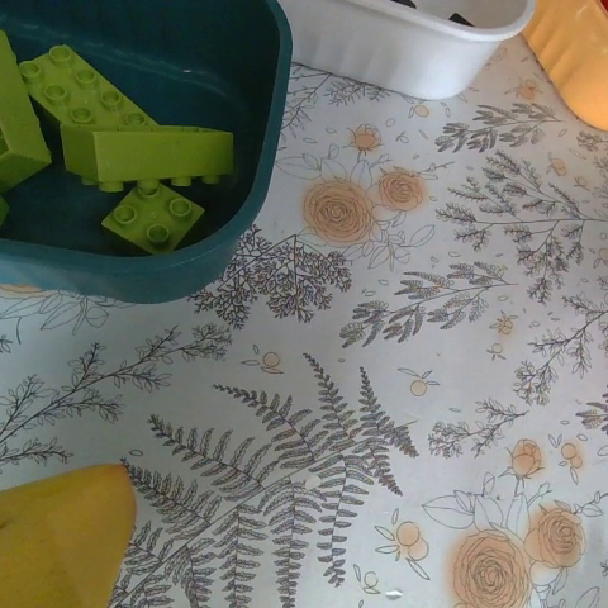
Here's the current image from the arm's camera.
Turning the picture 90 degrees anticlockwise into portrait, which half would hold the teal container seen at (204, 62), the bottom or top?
bottom
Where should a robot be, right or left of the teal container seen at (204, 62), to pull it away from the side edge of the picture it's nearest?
right
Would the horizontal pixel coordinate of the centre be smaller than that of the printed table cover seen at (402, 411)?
yes
